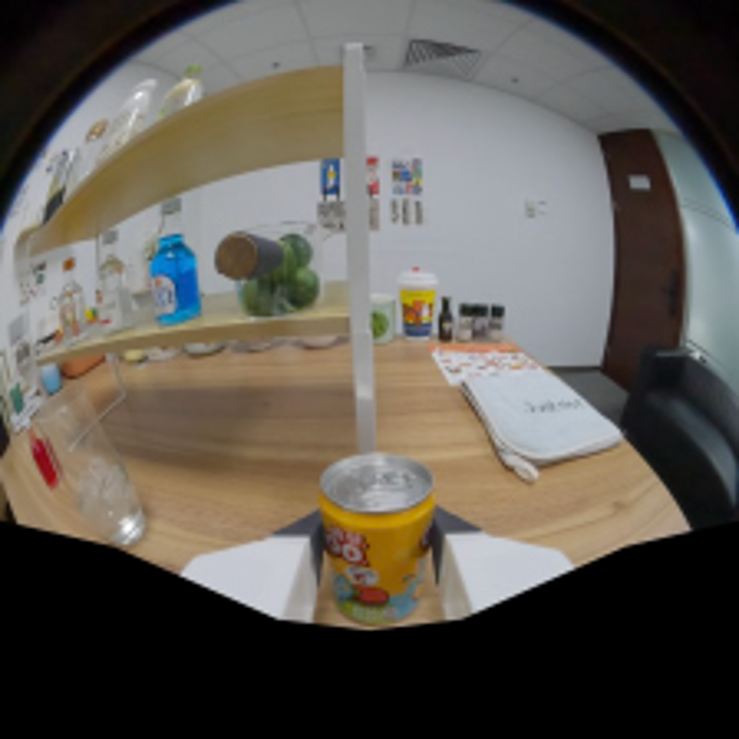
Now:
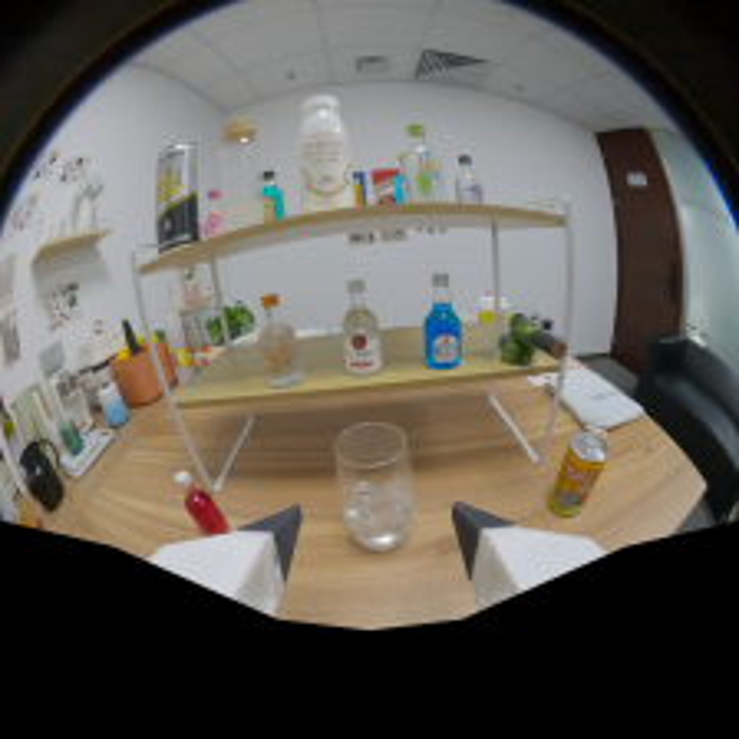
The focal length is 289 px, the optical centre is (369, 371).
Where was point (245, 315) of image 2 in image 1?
hidden
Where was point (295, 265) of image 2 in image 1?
hidden
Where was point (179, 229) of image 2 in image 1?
[47, 216]
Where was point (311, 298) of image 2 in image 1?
hidden
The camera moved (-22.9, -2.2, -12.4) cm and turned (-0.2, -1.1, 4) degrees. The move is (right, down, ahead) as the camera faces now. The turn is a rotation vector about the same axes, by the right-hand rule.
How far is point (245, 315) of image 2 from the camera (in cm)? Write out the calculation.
Match in image 1: hidden, so can't triangulate
Depth ~ 142.4 cm
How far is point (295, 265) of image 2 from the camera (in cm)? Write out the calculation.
Match in image 1: hidden, so can't triangulate
Depth ~ 194.5 cm
